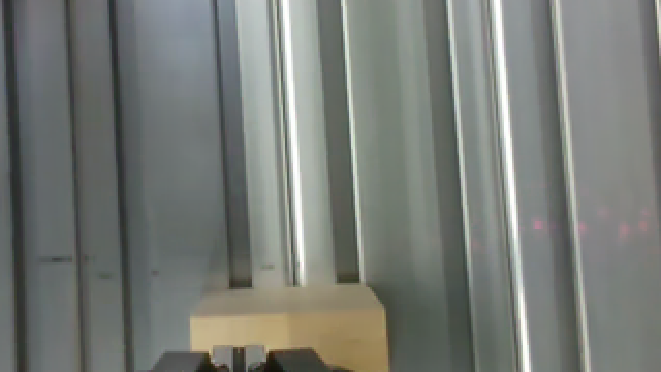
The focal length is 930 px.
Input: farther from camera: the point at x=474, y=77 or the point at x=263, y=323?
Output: the point at x=474, y=77
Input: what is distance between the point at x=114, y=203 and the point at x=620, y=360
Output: 19.4cm
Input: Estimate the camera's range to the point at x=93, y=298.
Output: 34.6cm
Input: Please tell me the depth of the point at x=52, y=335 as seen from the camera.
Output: 34.5cm
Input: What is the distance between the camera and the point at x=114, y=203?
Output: 34.5cm
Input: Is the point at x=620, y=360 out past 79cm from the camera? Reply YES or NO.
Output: NO
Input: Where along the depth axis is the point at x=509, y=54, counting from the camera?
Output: 35.3cm
